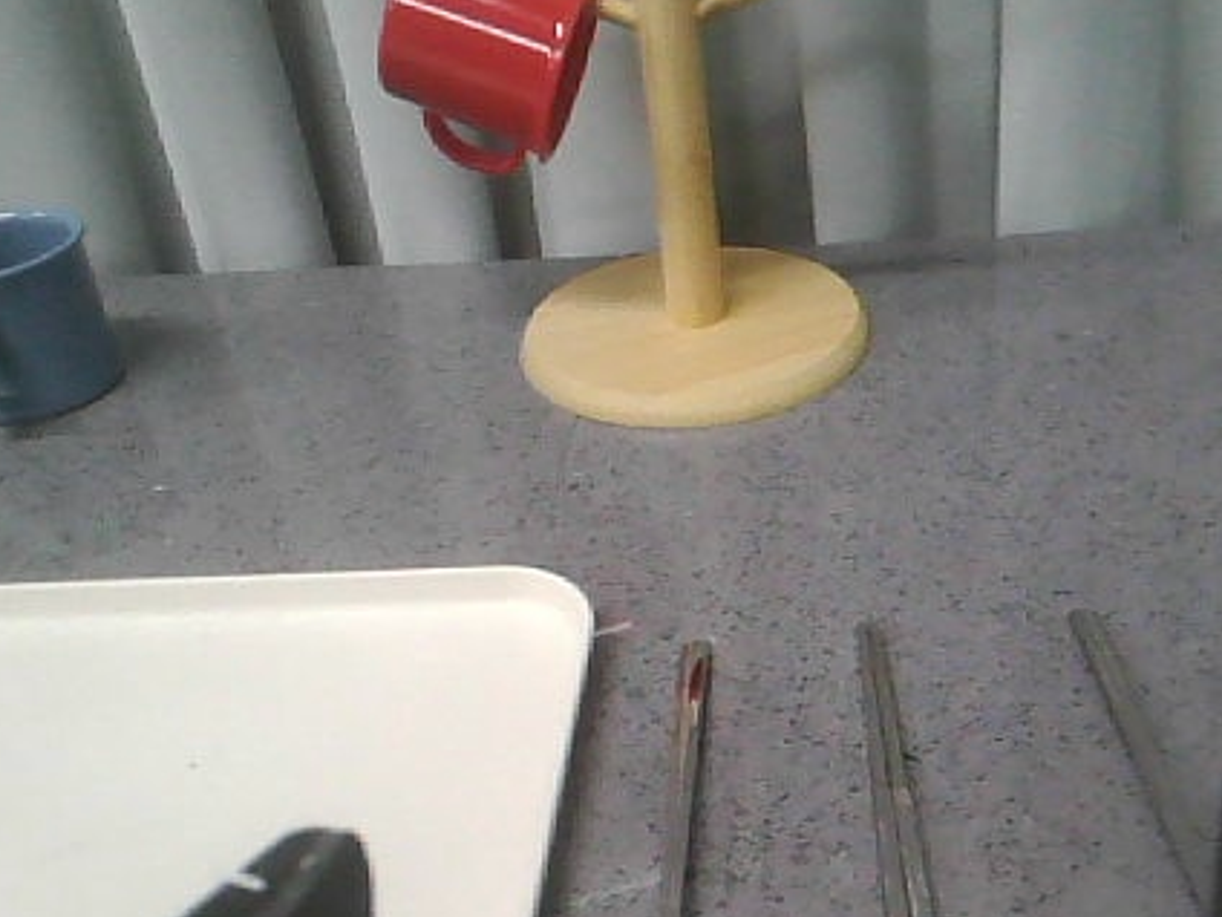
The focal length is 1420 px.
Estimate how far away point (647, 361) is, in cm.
57.7
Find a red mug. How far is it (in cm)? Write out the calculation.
Location: (485, 30)
Edges: (385, 22), (577, 83)
Span in the image = sqrt((577 - 385)^2 + (83 - 22)^2) = 201 px
Physical span ≈ 7.1 cm
Distance from the camera = focal length * physical span / span in the image = 1420 * 7.1 / 201 = 50.2 cm
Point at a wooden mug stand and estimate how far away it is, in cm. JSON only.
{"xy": [698, 333], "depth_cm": 59.6}
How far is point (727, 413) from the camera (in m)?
0.555
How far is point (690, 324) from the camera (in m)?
0.602
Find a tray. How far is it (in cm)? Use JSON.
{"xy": [82, 751], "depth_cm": 41.8}
